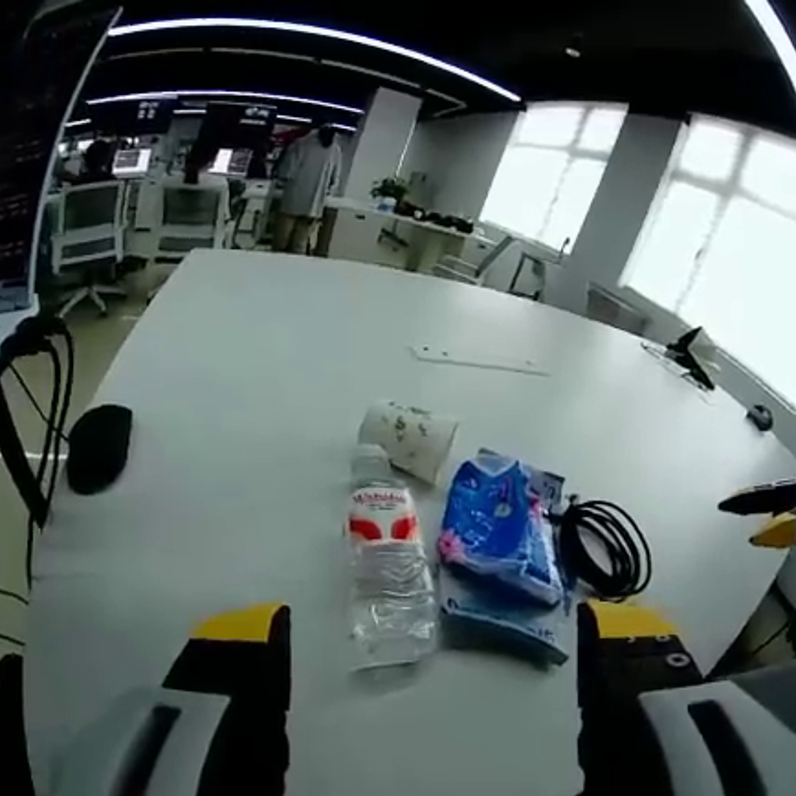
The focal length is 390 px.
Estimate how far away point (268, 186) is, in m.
2.46
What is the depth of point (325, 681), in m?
0.20
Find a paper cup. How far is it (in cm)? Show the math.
Pixel: (417, 439)
Edges: (365, 415), (447, 453)
Apparent span = √((447 - 365)² + (453 - 415)²) = 90 px
Physical span ≈ 8.3 cm
Distance = focal length × physical span / apparent span = 390 × 8.3 / 90 = 36.0 cm
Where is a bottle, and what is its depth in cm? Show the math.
Pixel: (393, 595)
Edges: (351, 556), (425, 553)
Apparent span = √((425 - 351)² + (556 - 553)²) = 74 px
Physical span ≈ 4.7 cm
Distance = focal length × physical span / apparent span = 390 × 4.7 / 74 = 24.8 cm
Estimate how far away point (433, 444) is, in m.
0.34
